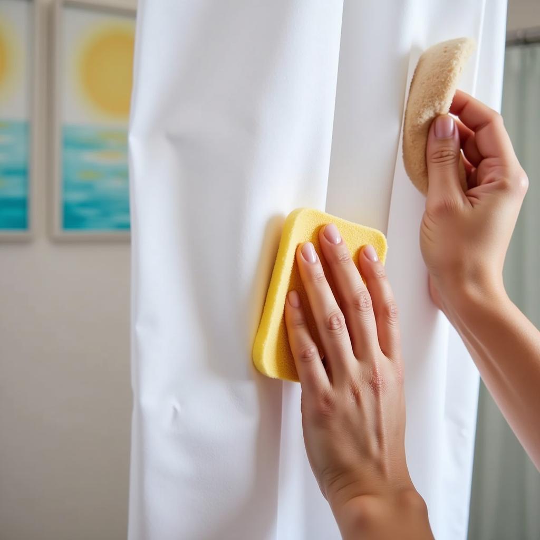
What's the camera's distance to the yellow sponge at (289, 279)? Its depth is about 48.8 centimetres.
